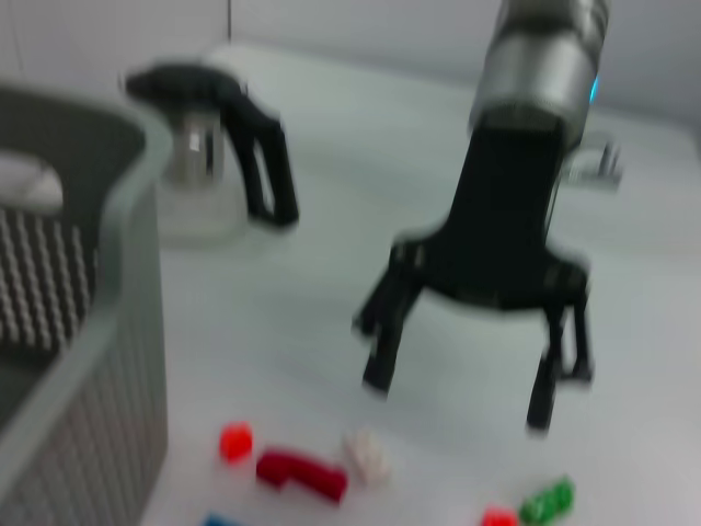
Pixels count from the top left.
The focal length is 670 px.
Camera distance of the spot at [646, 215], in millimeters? approximately 635 millimeters
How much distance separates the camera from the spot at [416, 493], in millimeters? approximately 370 millimeters
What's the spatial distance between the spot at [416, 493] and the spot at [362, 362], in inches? approximately 4.0 inches
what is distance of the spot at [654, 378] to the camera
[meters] approximately 0.459 meters
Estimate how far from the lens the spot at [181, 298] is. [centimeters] approximately 48.0 centimeters
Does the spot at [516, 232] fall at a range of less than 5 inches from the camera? nope
